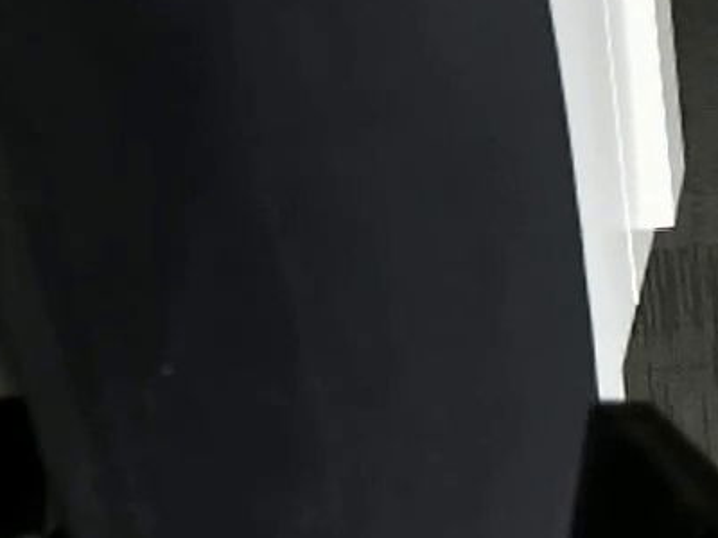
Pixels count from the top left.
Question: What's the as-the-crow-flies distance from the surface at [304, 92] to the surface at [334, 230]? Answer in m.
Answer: 0.023

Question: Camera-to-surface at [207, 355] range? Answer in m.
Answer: 0.163

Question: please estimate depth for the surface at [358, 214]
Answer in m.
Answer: 0.229

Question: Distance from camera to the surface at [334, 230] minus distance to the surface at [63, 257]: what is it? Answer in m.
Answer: 0.084

